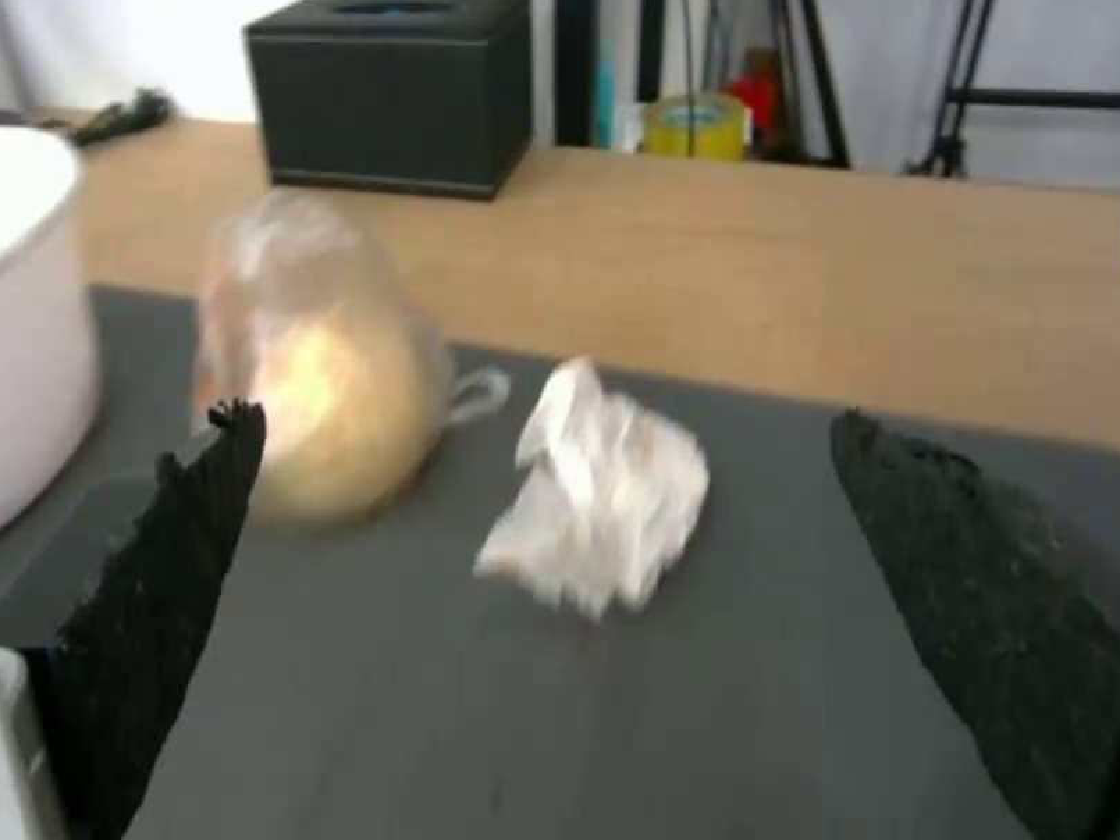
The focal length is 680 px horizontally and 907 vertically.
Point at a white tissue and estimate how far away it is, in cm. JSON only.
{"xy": [601, 516], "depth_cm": 24.3}
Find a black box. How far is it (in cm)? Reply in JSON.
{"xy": [388, 89], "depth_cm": 50.7}
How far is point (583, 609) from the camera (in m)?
0.250
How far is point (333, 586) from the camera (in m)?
0.263
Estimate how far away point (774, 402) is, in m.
0.328
